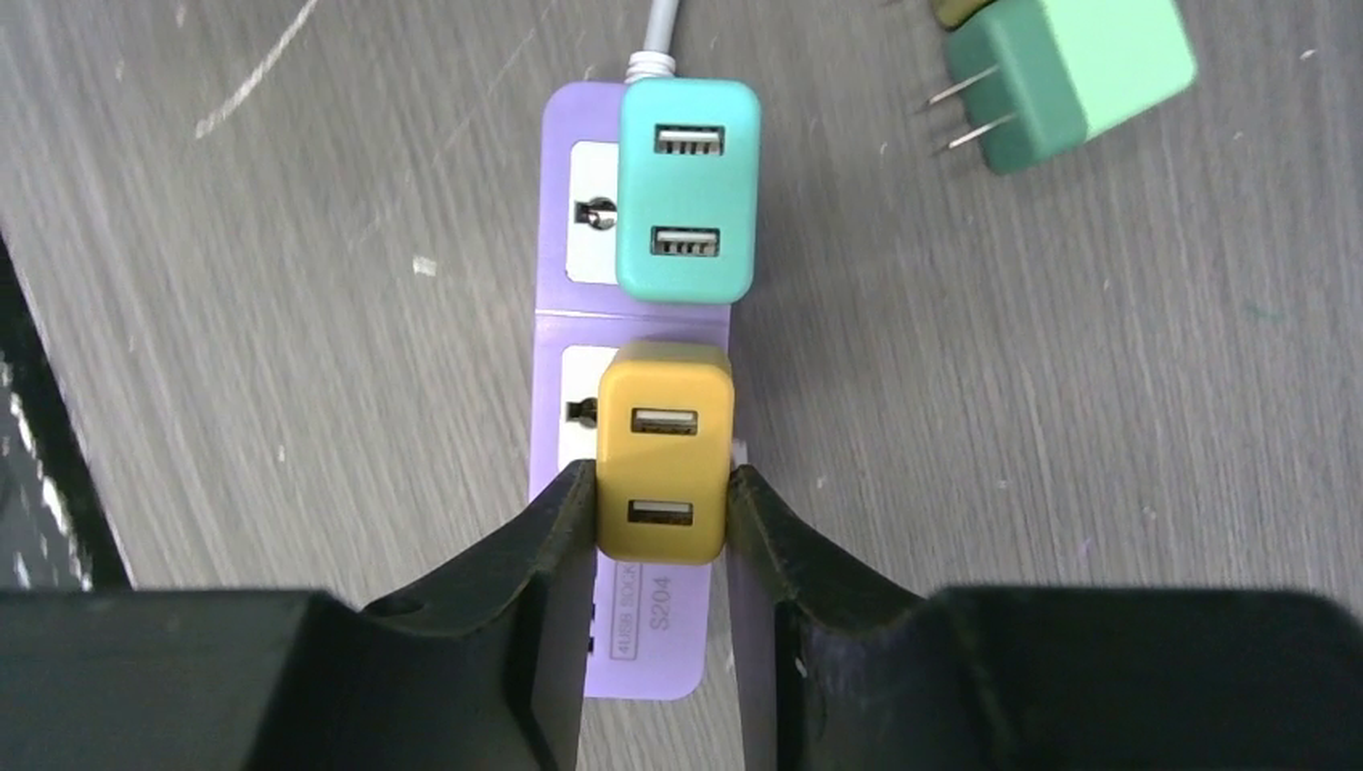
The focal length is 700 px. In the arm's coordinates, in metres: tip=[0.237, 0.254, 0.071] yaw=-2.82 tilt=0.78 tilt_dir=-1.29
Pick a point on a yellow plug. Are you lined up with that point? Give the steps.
Yellow plug: pixel (664, 394)
Where the gripper would land if it went straight down: (659, 478)
Offset right in the picture ≈ 0.000 m
Offset up in the picture ≈ 0.020 m
Picture right, in the arm's axes = (cos(yaw), sin(yaw)) = (cos(-2.82), sin(-2.82)) = (-0.949, -0.316)
Picture up, in the arm's axes = (-sin(yaw), cos(yaw)) = (0.316, -0.949)
Move = offset right × picture right + offset up × picture up = 0.000 × (-0.949, -0.316) + 0.020 × (0.316, -0.949) = (0.006, -0.019) m
New position = tip + move = (0.237, 0.254) + (0.006, -0.019) = (0.243, 0.235) m
Length of the move = √(0.006² + (-0.019)²) = 0.01992 m
Lined up (within 0.02 m)? 0.01992 < 0.02, so yes
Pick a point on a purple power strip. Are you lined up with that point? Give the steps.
Purple power strip: pixel (645, 662)
Where the gripper would land if it went straight down: (659, 478)
Offset right in the picture ≈ -0.003 m
Offset up in the picture ≈ -0.052 m
Picture right, in the arm's axes = (cos(yaw), sin(yaw)) = (cos(-2.82), sin(-2.82)) = (-0.949, -0.316)
Picture up, in the arm's axes = (-sin(yaw), cos(yaw)) = (0.316, -0.949)
Move = offset right × picture right + offset up × picture up = -0.003 × (-0.949, -0.316) + (-0.052) × (0.316, -0.949) = (-0.014, 0.050) m
New position = tip + move = (0.237, 0.254) + (-0.014, 0.050) = (0.223, 0.304) m
Length of the move = √((-0.014)² + 0.050²) = 0.052 m
Lined up (within 0.02 m)? 0.052 ≥ 0.02, so no
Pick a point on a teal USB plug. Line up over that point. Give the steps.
Teal USB plug: pixel (688, 116)
Where the gripper would land if it went straight down: (659, 478)
Offset right in the picture ≈ 0.004 m
Offset up in the picture ≈ 0.069 m
Picture right, in the arm's axes = (cos(yaw), sin(yaw)) = (cos(-2.82), sin(-2.82)) = (-0.949, -0.316)
Picture up, in the arm's axes = (-sin(yaw), cos(yaw)) = (0.316, -0.949)
Move = offset right × picture right + offset up × picture up = 0.004 × (-0.949, -0.316) + 0.069 × (0.316, -0.949) = (0.018, -0.067) m
New position = tip + move = (0.237, 0.254) + (0.018, -0.067) = (0.255, 0.187) m
Length of the move = √(0.018² + (-0.067)²) = 0.069 m
Lined up to begin with (within 0.02 m)? 0.069 ≥ 0.02, so no
